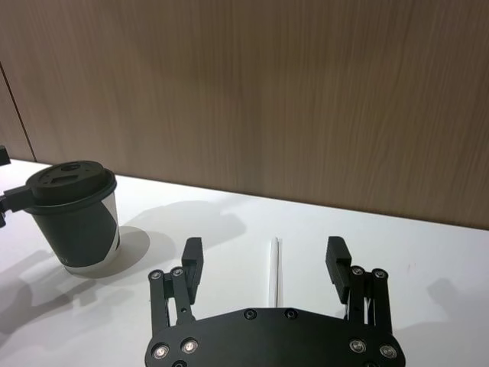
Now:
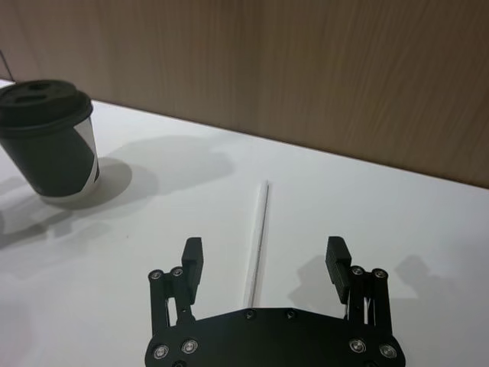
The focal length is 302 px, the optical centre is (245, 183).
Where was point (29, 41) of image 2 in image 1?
[55, 128]
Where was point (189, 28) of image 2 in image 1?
[197, 108]
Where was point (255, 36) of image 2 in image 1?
[255, 110]
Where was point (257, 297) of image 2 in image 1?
hidden
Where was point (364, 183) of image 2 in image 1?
[369, 233]
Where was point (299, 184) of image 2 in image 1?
[307, 239]
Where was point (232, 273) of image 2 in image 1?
hidden
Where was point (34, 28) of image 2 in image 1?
[61, 117]
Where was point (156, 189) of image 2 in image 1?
[173, 253]
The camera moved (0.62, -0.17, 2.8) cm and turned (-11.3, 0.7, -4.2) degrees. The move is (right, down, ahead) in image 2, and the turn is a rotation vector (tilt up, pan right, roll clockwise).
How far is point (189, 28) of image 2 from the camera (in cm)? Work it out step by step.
Same point in image 1: (197, 108)
Lens distortion: small
Without the rotation = (197, 108) rotated by (11.3, -0.7, 4.2) degrees = (198, 37)
Shift in x = 198 - 189 = 9 px, too small to triangulate
Depth by eye ≈ 37.9 cm
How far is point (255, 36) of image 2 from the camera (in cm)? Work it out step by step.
Same point in image 1: (255, 110)
Lens distortion: small
Without the rotation = (255, 110) rotated by (11.3, -0.7, 4.2) degrees = (260, 44)
Shift in y = 44 - 36 = 8 px, too small to triangulate
Depth by eye ≈ 35.6 cm
